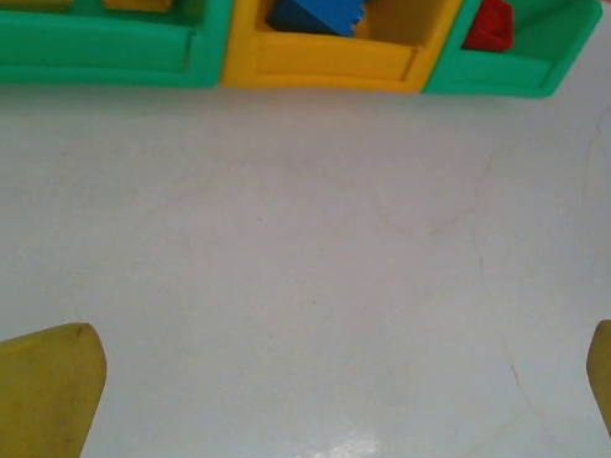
Query: State the distance between the gripper fingertips and the orange bin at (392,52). Give it in m. No need to be exact. Just the number.
Result: 0.20
Query: Would a 0.2 m advance of the TCP along its approach vector fall short of the red lego at (491,27)?
Result: yes
Query: As the gripper's camera sees it, which way, up or down, to aim at the blue brick at (313,6)?
Result: up
